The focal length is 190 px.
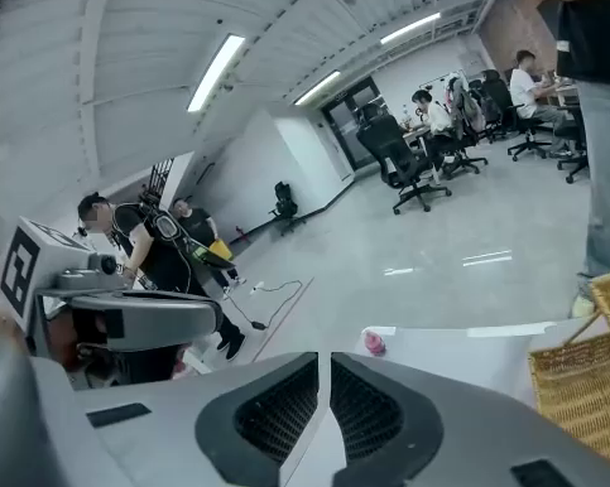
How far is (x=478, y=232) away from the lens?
1029 millimetres

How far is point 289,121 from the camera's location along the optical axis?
4241mm

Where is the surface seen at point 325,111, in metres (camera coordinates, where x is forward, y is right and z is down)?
(5.298, 0.552, -4.077)

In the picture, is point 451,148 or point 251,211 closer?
point 451,148

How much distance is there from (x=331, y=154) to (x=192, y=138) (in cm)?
356.1

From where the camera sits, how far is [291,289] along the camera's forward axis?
6.155 feet

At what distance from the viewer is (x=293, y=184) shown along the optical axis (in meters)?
4.43

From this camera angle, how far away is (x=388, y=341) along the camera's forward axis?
0.38 meters

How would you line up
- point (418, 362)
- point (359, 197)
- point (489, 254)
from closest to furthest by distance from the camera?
point (418, 362)
point (489, 254)
point (359, 197)

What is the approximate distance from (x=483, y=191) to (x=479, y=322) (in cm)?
151.7

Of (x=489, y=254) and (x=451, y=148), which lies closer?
(x=489, y=254)

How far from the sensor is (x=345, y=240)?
7.197 feet

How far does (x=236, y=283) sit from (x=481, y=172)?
3866 mm

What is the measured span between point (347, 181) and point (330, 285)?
4.67 m

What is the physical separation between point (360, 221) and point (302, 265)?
986 mm

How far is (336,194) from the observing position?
4.90 m

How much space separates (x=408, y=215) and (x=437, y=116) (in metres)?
1.29

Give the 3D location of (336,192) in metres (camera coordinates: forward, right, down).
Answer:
(4.954, 0.821, -1.363)

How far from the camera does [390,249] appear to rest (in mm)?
1504

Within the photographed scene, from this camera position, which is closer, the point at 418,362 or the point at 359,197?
the point at 418,362

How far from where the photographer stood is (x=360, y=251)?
1.76 meters

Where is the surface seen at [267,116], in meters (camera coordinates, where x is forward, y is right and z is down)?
(3.874, -0.873, -2.822)

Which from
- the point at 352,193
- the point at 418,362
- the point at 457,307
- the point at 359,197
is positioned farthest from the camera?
the point at 352,193
